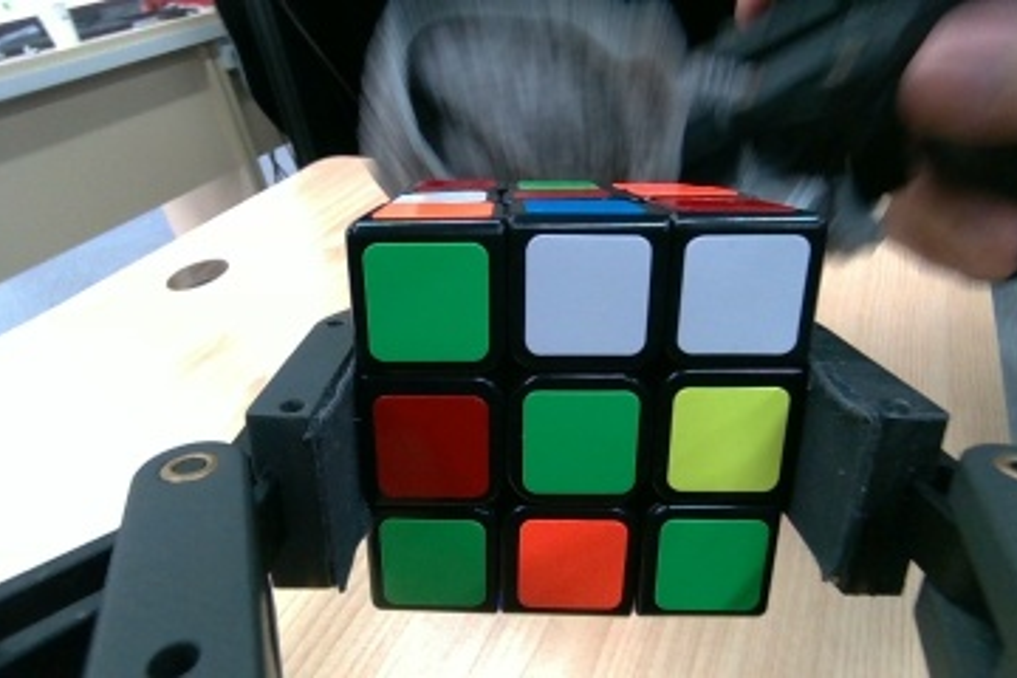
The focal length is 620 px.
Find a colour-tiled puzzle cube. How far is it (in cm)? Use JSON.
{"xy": [586, 312], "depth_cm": 8.0}
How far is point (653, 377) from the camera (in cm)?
8.3
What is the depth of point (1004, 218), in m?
0.160
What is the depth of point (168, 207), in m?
1.653
